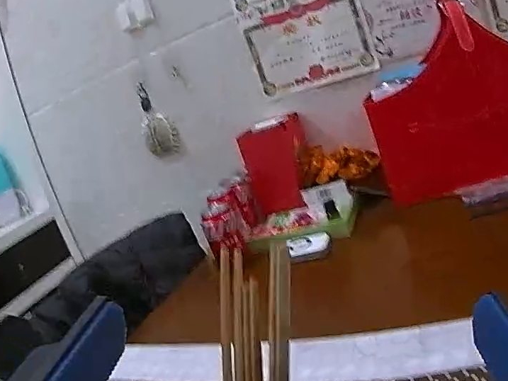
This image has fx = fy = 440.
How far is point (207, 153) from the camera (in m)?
1.099
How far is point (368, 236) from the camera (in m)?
0.725
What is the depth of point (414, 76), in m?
0.759
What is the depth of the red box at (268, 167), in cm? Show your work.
Physical size ≈ 11.4 cm
Endpoints: (248, 174), (300, 157)
Size in pixels = √((300 - 248)² + (174 - 157)²) = 55 px
Depth = focal length · physical size / size in pixels = 440 · 11.4 / 55 = 91.2 cm
